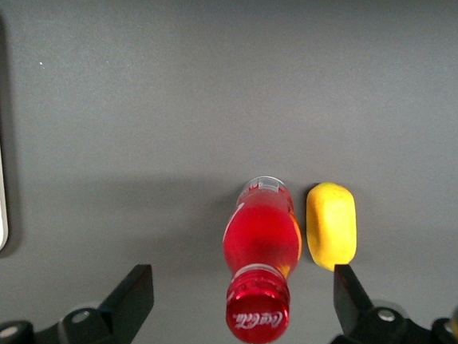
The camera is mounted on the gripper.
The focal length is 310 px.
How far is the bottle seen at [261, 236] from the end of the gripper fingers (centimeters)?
The fingertips are 2.3cm from the bottle seen at [261, 236].
